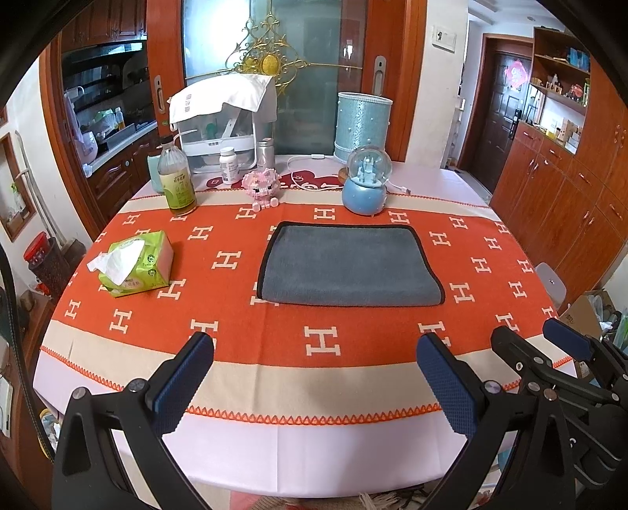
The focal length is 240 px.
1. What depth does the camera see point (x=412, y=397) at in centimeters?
26.5cm
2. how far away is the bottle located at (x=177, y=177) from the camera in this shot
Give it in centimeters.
44.6cm
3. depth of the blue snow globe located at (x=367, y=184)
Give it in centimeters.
48.1cm
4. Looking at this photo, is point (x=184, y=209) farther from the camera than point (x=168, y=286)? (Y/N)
Y
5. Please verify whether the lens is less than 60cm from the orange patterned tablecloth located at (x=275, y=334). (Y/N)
Y
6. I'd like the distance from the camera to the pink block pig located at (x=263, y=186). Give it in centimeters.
50.4cm
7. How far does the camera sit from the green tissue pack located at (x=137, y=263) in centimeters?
32.6cm
